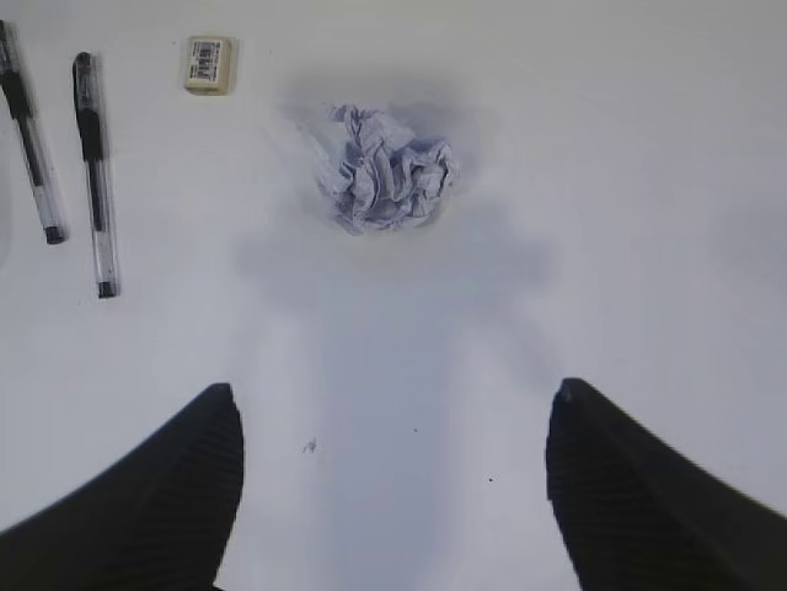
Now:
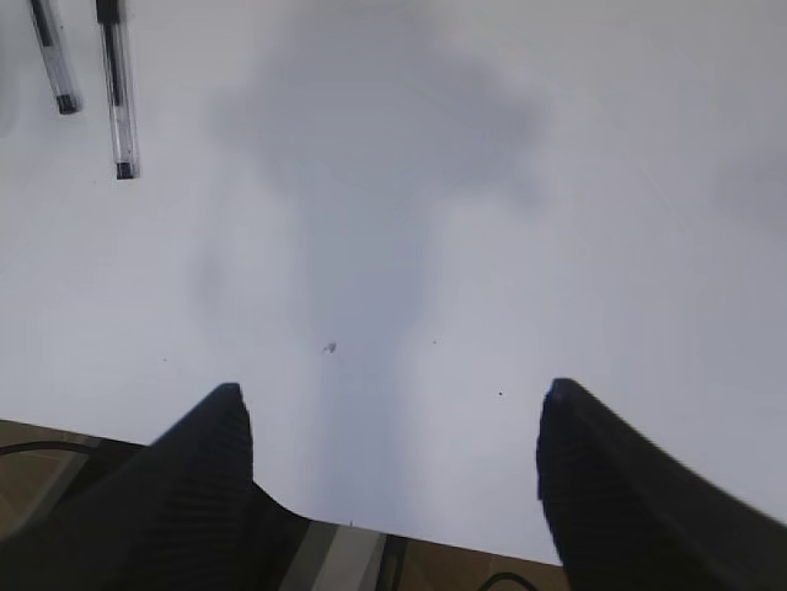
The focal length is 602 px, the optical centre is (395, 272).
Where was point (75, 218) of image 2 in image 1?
[59, 340]
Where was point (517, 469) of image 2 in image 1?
[520, 565]
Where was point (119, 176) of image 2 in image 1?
[101, 295]
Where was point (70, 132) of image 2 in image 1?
[56, 259]
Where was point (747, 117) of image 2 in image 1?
[690, 175]
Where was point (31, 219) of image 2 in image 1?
[17, 346]
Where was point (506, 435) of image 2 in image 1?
[503, 526]
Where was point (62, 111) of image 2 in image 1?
[49, 241]
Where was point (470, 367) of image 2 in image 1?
[456, 453]
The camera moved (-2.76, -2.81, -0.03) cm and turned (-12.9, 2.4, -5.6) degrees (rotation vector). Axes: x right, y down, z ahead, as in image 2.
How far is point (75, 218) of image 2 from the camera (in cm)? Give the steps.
Match in image 1: (59, 340)
Lens distortion: small
Corrected for the turn = (59, 340) rotated by (12.9, -2.4, 5.6) degrees = (24, 169)
Shift in x = 24 - 75 = -51 px
Pixels from centre = 24 - 395 = -371 px
Depth = (focal length · move right - pixels from centre · move ahead) / shift = (602 · (-2.76) - (-371) · (-0.03)) / (-51) = (-1661.52 - 11.13) / (-51) = -1672.65 / (-51) = 32.8 cm
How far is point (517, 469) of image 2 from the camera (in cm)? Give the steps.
Match in image 1: (520, 565)
Lens distortion: small
Corrected for the turn = (520, 565) rotated by (12.9, -2.4, 5.6) degrees = (465, 419)
Shift in x = 465 - 517 = -52 px
Pixels from centre = 465 - 395 = 70 px
Depth = (focal length · move right - pixels from centre · move ahead) / shift = (602 · (-2.76) - 70 · (-0.03)) / (-52) = (-1661.52 - (-2.1)) / (-52) = -1659.42 / (-52) = 31.9 cm
